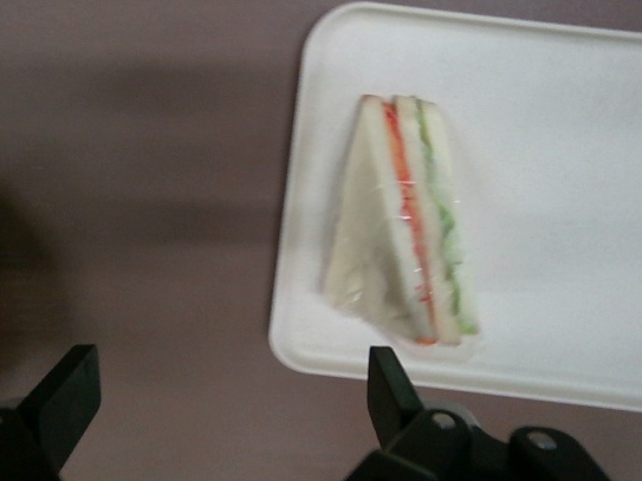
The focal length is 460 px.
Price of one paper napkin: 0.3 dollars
What left-right shift would put the TCP in line with the sandwich at (404, 221)? Round it. 9 cm to the right.
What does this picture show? A wrapped triangular sandwich with red and green fillings lies on a white tray, with a black gripper's jaws at the bottom edge.
Looking at the image, how far left or right of the fingertips is the tray at (564, 150)? Round it. 21 cm to the right.
Need the vertical delta between the gripper's pointing axis and the sandwich at (404, 221) in end-effector coordinates. Round it. 3 cm up.
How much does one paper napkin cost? 0.3 dollars
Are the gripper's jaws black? Yes, they are black
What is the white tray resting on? A brownish flat surface
